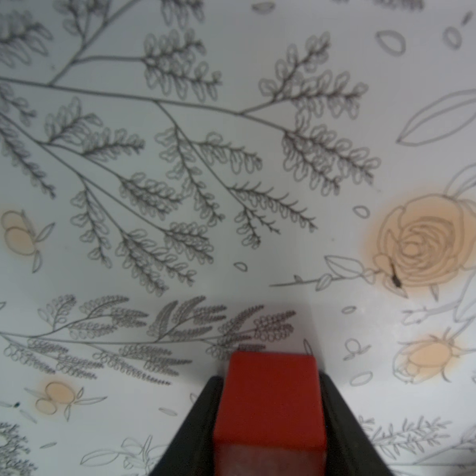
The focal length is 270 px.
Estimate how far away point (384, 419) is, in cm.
9.9
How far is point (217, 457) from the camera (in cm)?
7.1
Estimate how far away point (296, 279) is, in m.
0.08
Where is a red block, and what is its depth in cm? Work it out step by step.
Pixel: (270, 438)
Opposite edges: (217, 413), (323, 413)
Size in pixels = 323 - 217 = 106 px
Actual size ≈ 2.9 cm
Depth = focal length · actual size / size in pixels = 270 · 2.9 / 106 = 7.4 cm
